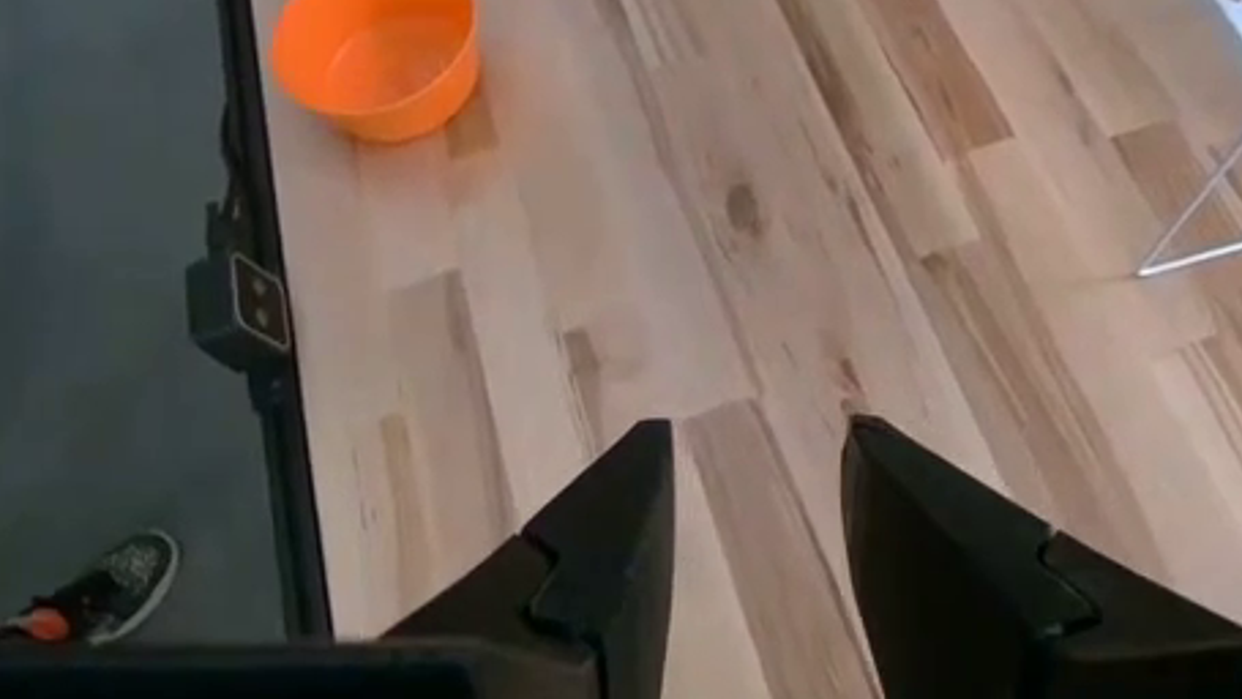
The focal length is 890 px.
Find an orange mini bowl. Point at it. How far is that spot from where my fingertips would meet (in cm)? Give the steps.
Where the fingertips would meet: pixel (773, 451), depth ≈ 10.9 cm
Orange mini bowl: pixel (378, 23), depth ≈ 54.4 cm
Ahead = object depth − fingertip depth = 54.4 − 10.9 = 43.5 cm
Right of the fingertips ≈ -20.1 cm
Down from the fingertips ≈ -18.9 cm
Straight-line distance = √(ahead² + right² + down²) = √(43.5² + (-20.1)² + (-18.9)²) = 51.5 cm
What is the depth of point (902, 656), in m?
0.084
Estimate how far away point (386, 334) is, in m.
0.467
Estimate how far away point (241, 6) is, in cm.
57.6
